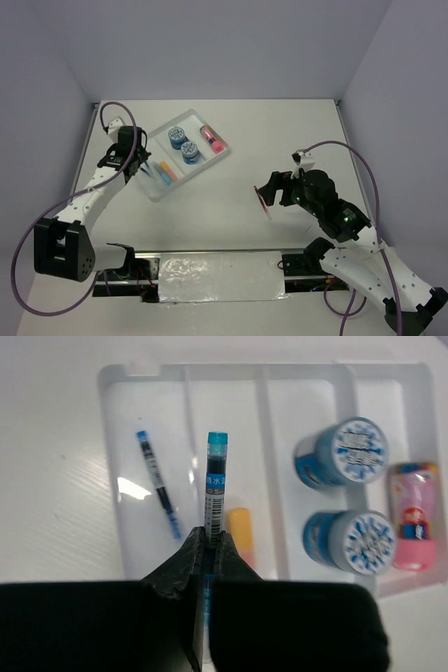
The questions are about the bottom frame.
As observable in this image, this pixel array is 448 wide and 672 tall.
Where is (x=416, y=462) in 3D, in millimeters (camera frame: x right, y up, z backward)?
(230, 53, -325)

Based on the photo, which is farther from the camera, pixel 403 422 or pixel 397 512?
pixel 403 422

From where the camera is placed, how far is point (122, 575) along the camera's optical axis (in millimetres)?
268

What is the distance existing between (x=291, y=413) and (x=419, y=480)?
0.554 feet

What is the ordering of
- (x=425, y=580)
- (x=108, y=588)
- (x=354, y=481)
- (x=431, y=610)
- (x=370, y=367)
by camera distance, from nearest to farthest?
(x=108, y=588), (x=354, y=481), (x=370, y=367), (x=425, y=580), (x=431, y=610)

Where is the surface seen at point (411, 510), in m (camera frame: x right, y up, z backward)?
(0.223, -0.004, -0.323)

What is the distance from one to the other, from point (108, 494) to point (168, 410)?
104mm

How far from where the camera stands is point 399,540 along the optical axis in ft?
1.10

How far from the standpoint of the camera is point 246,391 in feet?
0.99

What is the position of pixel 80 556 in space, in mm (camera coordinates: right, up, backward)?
(-136, -48, -259)

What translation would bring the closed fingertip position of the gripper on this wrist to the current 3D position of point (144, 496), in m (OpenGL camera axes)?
(-0.073, 0.027, -0.124)

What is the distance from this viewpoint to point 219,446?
0.12 m

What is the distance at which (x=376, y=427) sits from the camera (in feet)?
0.86

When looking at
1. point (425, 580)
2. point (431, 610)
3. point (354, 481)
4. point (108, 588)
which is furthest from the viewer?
point (431, 610)

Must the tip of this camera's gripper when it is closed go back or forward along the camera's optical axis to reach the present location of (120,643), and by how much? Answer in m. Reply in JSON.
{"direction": "back", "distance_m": 0.113}

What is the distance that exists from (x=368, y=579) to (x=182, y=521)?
0.741 ft

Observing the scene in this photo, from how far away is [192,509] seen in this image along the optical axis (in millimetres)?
285

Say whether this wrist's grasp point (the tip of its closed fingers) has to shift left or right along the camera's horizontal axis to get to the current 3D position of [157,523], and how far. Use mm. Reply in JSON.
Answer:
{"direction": "left", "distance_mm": 61}

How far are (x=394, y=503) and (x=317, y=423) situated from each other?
14.0 centimetres

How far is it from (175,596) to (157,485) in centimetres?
22.3

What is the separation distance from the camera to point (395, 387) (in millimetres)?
357

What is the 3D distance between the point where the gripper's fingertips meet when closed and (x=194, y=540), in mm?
25

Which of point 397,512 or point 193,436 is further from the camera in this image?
point 397,512

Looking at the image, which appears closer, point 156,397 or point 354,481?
point 354,481

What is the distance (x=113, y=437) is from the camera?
0.870ft

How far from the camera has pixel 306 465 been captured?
29.1 cm

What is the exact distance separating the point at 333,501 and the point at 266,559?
110mm
